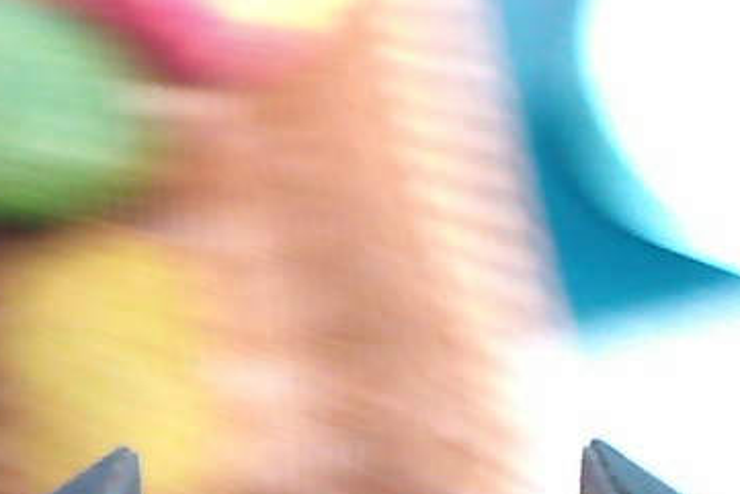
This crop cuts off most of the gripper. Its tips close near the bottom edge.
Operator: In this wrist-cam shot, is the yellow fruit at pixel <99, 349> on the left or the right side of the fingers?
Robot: left
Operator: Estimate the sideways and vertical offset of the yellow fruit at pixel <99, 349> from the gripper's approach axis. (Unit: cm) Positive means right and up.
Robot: -6.1, -2.5
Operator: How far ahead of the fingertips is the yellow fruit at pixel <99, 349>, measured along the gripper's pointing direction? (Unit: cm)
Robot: 8.6
